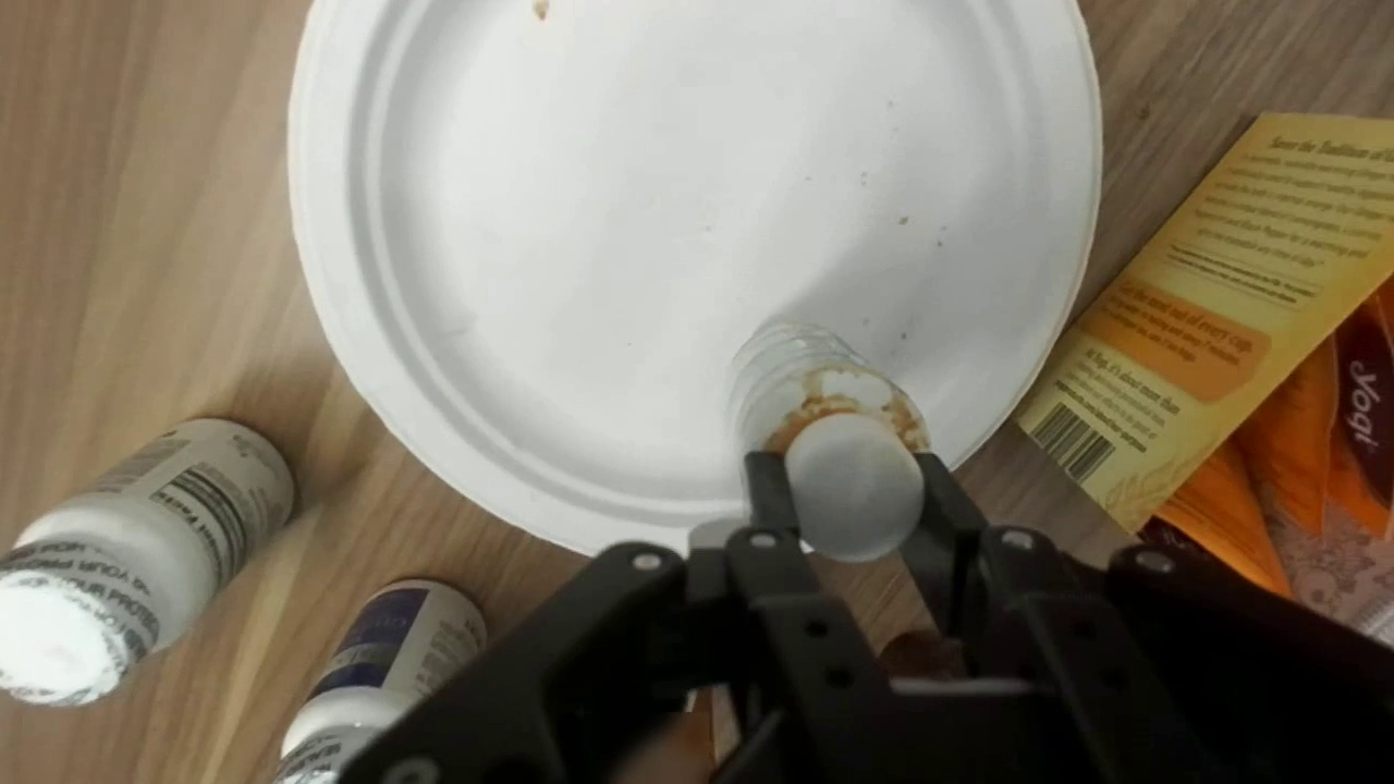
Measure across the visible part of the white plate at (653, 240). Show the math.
True span ≈ 21.6 cm
Opposite edges: (308, 280), (1080, 280)
Span in the image = 1080 - 308 = 772 px
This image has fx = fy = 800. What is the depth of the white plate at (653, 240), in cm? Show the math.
Depth = focal length × true span / span in the image = 800 × 21.6 / 772 = 22.4 cm
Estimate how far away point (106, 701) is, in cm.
29.9
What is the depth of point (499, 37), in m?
0.216
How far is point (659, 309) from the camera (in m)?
0.246
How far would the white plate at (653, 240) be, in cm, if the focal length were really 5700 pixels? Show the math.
Depth = focal length × true span / span in the image = 5700 × 21.6 / 772 = 159.5 cm
